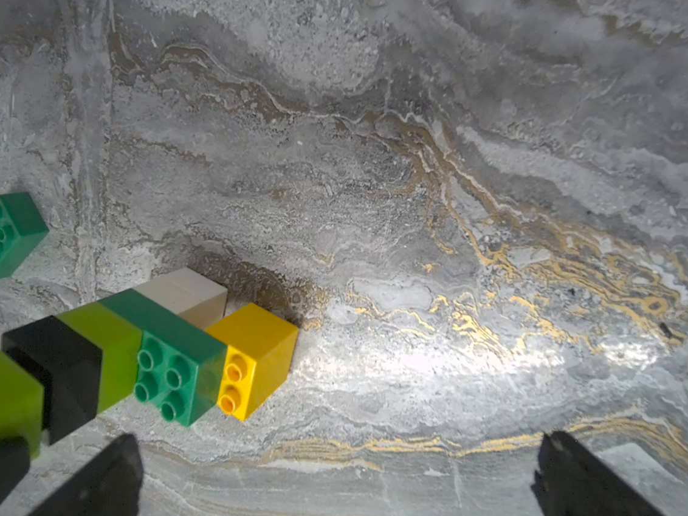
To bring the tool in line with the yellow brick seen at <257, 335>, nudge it left.
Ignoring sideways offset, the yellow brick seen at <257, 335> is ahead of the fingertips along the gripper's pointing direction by 95 millimetres.
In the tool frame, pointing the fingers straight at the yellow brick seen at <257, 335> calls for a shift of 46 millimetres left and 48 millimetres down.
